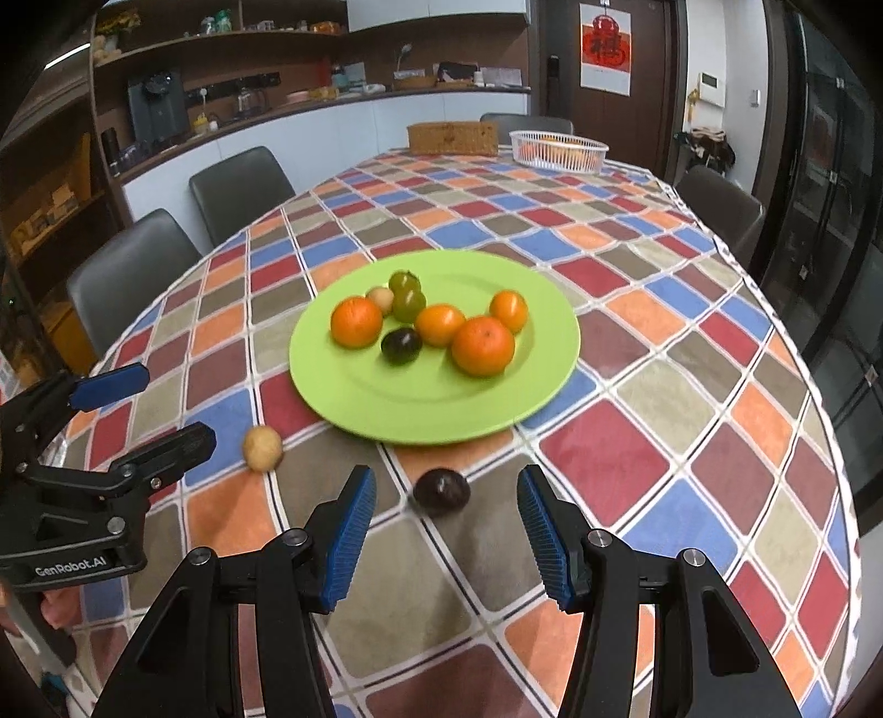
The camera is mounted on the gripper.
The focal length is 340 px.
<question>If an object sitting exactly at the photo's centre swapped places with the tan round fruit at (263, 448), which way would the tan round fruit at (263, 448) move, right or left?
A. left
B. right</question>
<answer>B. right</answer>
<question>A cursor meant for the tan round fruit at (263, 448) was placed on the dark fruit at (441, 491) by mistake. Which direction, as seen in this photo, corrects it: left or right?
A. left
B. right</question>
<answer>A. left</answer>
